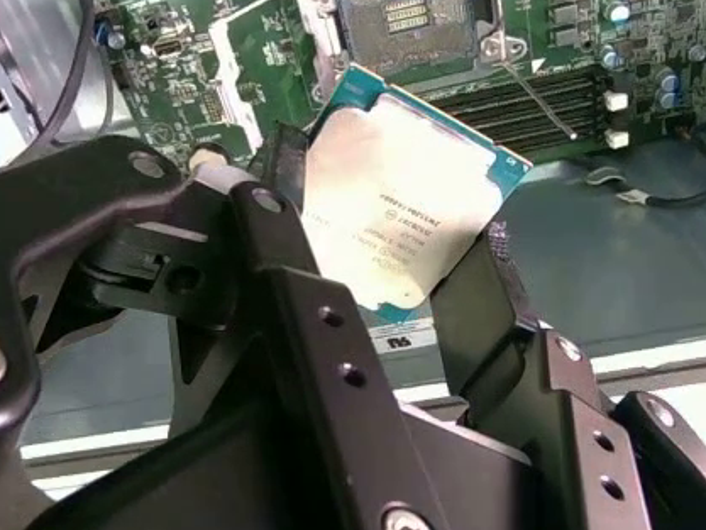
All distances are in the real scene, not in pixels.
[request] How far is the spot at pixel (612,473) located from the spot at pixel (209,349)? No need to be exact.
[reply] 0.06 m.
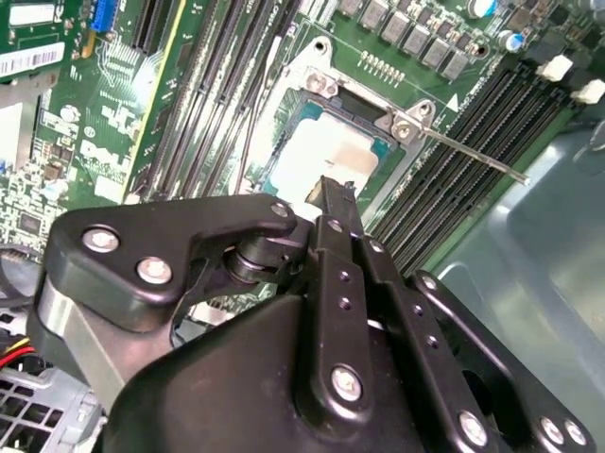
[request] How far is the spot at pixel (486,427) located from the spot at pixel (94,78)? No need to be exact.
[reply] 0.20 m.
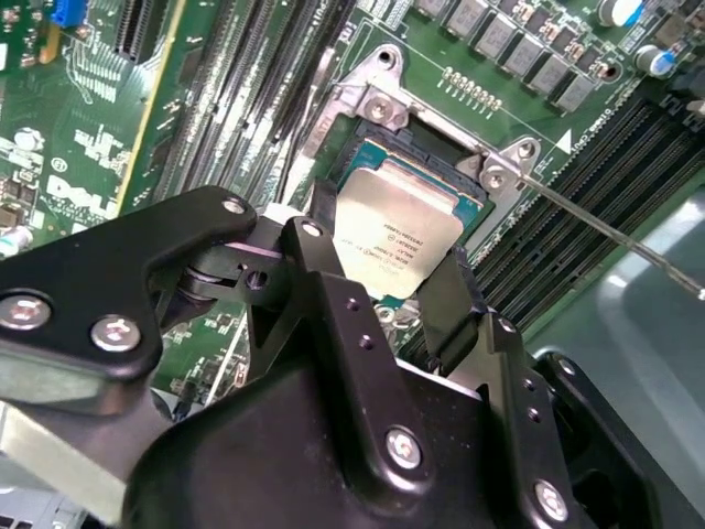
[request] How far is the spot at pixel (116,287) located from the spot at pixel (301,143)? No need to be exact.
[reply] 0.09 m.
